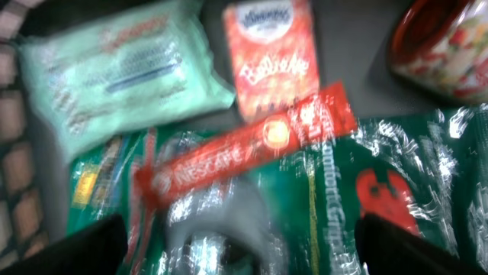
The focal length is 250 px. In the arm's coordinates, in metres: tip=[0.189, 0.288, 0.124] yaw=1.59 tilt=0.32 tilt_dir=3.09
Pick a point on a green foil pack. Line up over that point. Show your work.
Green foil pack: at (381, 199)
Spot straight below the gripper: (240, 173)
Offset right in the image ≈ 0.084 m
Offset up in the image ≈ -0.010 m
Image right, in the arm's axes = (cos(yaw), sin(yaw)) = (cos(1.59), sin(1.59)) = (-0.019, 1.000)
Image up, in the arm's axes = (-sin(yaw), cos(yaw)) = (-1.000, -0.019)
Move = offset right * image right + offset up * image up = 0.084 * (-0.019, 1.000) + (-0.010) * (-1.000, -0.019) = (0.008, 0.084) m
New position = tip + move = (0.189, 0.288) + (0.008, 0.084) = (0.197, 0.372) m
Length of the move = sqrt(0.008^2 + 0.084^2) = 0.084 m
Lined up before moving (within 0.02 m)? 0.084 >= 0.02, so no
